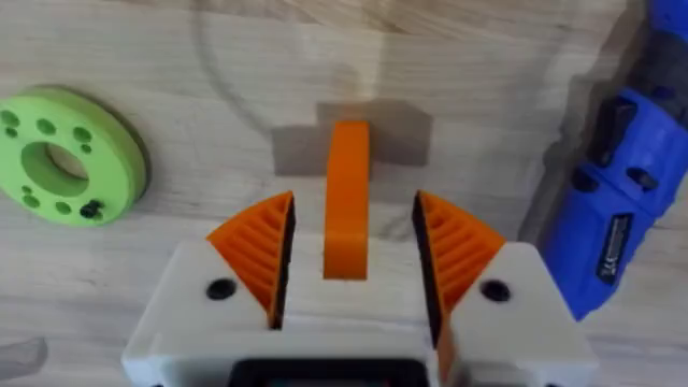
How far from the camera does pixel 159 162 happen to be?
0.25 metres

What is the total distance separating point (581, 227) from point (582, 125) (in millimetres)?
58

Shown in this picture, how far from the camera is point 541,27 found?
196 mm

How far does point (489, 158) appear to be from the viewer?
0.24m

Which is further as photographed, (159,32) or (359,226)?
(159,32)

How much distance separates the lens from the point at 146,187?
25.9 centimetres

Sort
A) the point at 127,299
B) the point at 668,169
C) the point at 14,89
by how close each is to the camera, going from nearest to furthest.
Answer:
the point at 668,169 < the point at 14,89 < the point at 127,299

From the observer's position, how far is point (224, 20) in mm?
201

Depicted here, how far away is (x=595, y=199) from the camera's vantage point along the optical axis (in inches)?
8.15

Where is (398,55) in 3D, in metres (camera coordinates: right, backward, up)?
(0.026, -0.206, 0.069)

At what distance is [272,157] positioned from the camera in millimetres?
243

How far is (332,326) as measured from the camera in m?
0.33

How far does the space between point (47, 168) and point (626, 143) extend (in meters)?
0.33

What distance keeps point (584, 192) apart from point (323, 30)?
0.532 feet

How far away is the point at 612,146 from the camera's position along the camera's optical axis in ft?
0.64

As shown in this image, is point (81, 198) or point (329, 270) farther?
point (81, 198)

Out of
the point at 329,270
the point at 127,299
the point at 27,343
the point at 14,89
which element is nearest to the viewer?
the point at 329,270

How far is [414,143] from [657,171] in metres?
0.12

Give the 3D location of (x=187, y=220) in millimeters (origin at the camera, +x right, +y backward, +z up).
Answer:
(-112, -273, -23)

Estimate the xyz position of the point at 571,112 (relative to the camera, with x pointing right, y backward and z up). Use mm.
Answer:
(124, -219, 42)

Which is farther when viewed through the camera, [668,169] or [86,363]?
[86,363]

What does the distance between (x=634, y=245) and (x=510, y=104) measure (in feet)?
0.34

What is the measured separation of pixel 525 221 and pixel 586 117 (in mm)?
76
